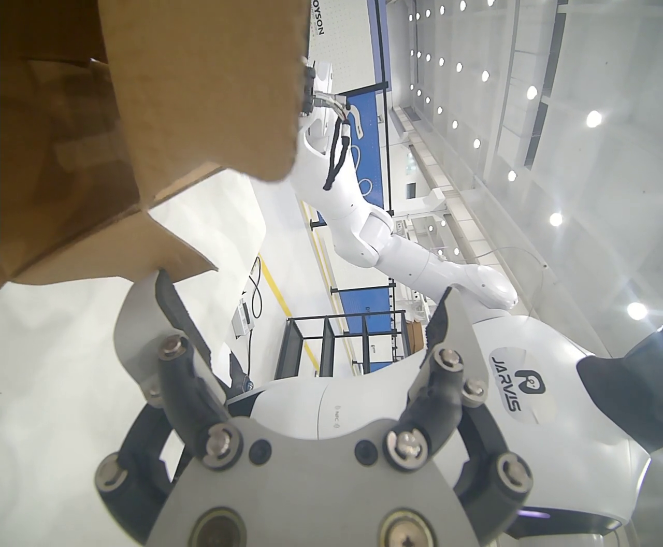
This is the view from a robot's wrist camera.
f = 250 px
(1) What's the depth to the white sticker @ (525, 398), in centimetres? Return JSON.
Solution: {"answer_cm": 28.4}
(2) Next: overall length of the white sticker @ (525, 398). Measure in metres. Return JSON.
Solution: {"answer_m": 0.097}
